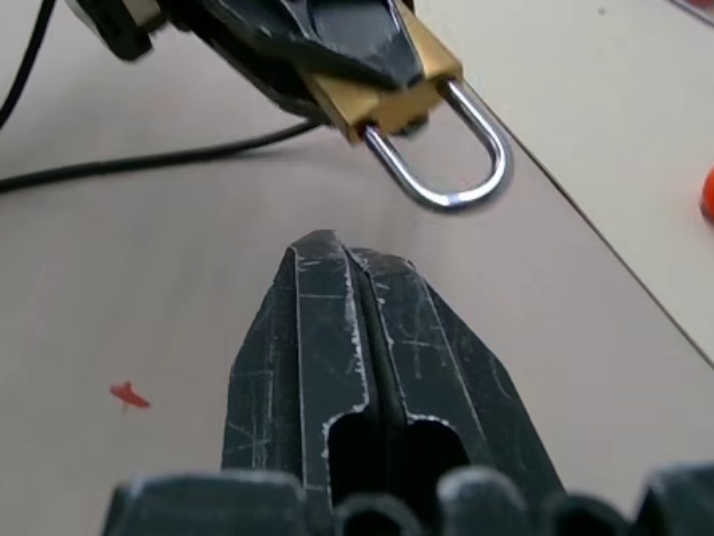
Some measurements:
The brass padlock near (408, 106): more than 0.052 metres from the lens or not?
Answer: Yes.
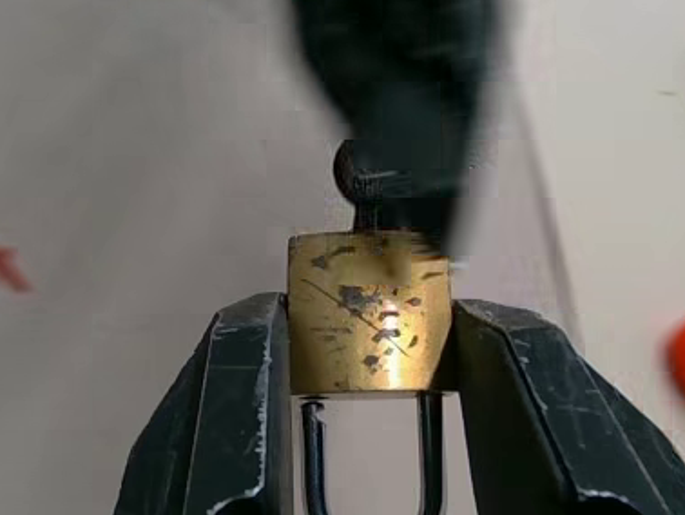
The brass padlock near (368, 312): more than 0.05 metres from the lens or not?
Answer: Yes.
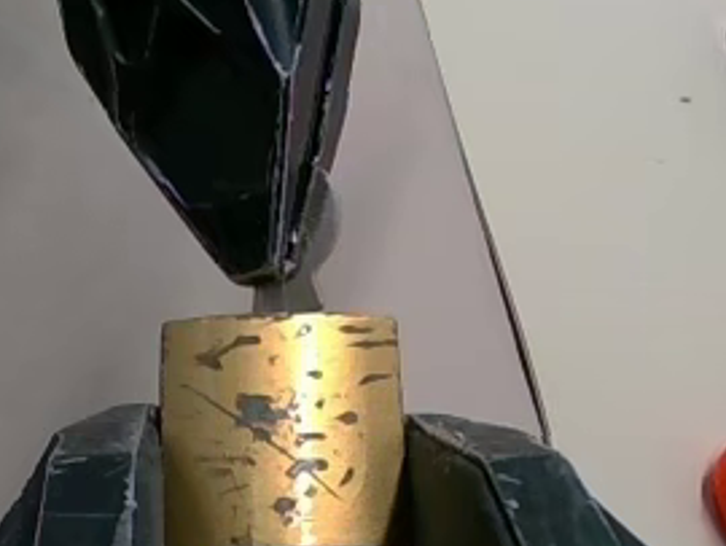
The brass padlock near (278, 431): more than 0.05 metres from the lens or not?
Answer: Yes.
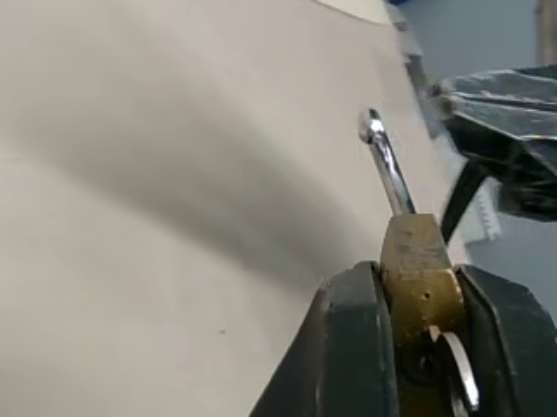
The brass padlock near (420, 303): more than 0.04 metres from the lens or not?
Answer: Yes.
